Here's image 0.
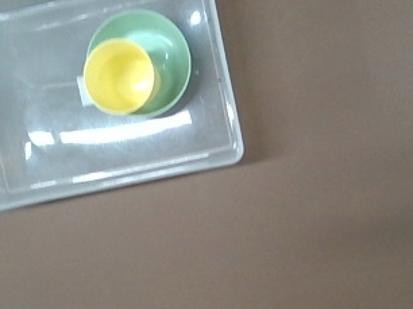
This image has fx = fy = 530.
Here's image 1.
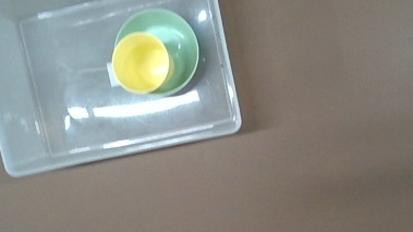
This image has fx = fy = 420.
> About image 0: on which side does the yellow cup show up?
left
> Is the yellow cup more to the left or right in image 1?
left
